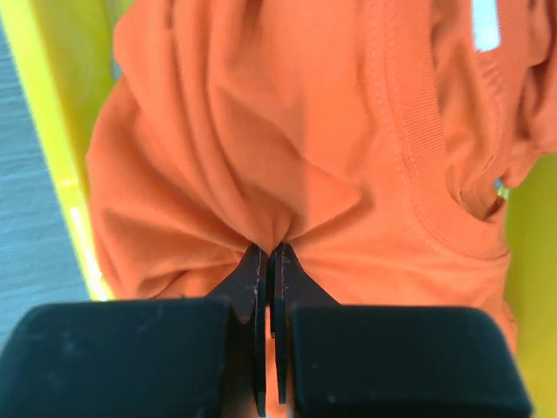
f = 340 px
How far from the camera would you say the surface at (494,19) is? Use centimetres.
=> 11.4 cm.
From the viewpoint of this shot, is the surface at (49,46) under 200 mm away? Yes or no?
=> Yes.
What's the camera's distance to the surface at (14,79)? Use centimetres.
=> 17.4 cm.
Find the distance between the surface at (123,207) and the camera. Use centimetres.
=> 12.2 cm.
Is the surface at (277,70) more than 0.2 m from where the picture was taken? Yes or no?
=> No.
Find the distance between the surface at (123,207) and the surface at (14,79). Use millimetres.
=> 116 mm.
